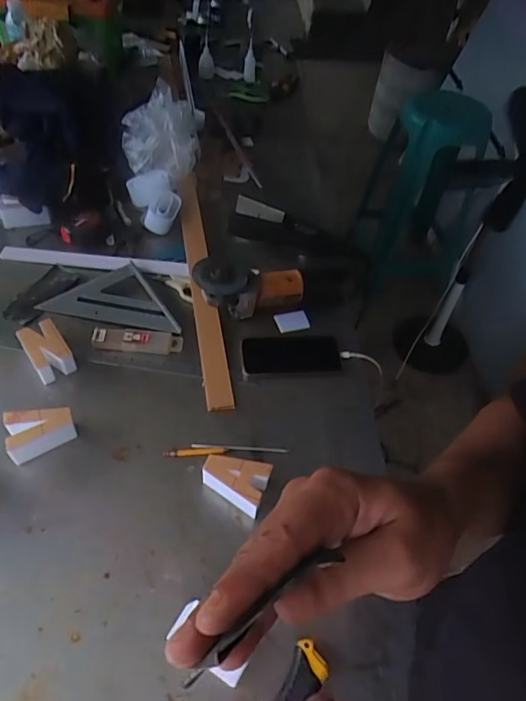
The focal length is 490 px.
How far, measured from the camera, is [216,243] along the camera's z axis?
102.9 cm

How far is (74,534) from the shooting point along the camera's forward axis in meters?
0.62

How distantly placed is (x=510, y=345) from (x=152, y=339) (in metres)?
1.27

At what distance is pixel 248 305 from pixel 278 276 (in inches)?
2.91

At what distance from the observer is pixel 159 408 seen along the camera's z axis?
2.413 feet

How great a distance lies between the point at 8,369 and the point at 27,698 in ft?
1.47

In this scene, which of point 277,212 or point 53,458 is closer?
point 53,458

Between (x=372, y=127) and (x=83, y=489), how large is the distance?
7.685 feet

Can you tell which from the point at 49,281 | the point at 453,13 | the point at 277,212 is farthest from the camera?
the point at 453,13

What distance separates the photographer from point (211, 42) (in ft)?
5.69

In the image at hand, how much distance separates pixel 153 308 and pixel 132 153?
41.0 cm

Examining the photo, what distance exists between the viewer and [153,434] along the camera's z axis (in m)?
0.70

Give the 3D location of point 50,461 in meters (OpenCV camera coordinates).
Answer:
(-0.291, 0.152, 0.676)

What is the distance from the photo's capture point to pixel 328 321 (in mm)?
906

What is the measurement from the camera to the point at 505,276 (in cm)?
144.4

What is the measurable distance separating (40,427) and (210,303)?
0.32 meters

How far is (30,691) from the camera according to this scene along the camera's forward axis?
51.2 cm

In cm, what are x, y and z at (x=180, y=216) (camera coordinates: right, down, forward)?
(-17.3, -28.0, 103.0)

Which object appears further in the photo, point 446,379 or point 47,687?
point 446,379

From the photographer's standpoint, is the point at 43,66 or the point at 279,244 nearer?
the point at 279,244

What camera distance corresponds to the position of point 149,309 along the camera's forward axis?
864mm

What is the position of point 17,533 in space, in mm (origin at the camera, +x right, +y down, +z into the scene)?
(-305, 227, 613)

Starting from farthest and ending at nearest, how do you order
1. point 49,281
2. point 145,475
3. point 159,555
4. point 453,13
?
1. point 453,13
2. point 49,281
3. point 145,475
4. point 159,555
